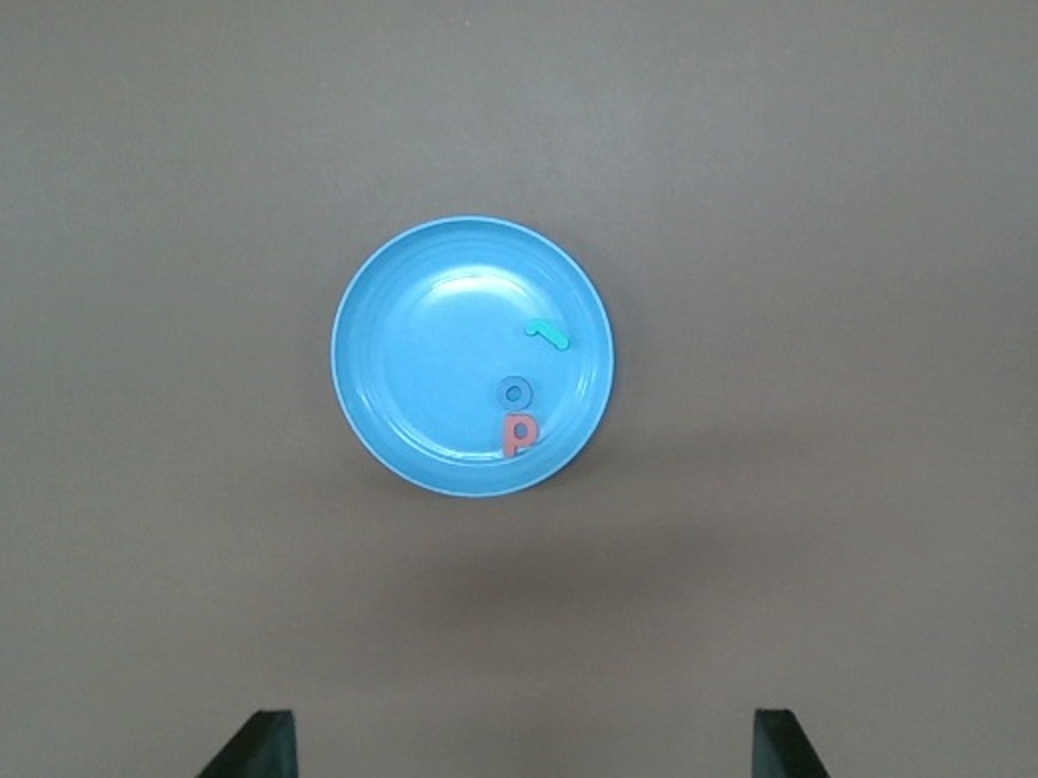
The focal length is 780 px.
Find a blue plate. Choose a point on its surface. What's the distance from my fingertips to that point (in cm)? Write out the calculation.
Where the fingertips would meet: at (527, 725), depth ≈ 16.4 cm
Blue plate: at (475, 345), depth ≈ 56.2 cm
Ahead = object depth - fingertip depth = 56.2 - 16.4 = 39.8 cm
Right of the fingertips ≈ -6.3 cm
Down from the fingertips ≈ -12.6 cm
Total distance = sqrt(ahead^2 + right^2 + down^2) = sqrt(39.8^2 + (-6.3)^2 + (-12.6)^2) = 42.2 cm
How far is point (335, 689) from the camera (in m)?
0.613
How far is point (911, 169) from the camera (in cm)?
55.2
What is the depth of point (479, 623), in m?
0.606
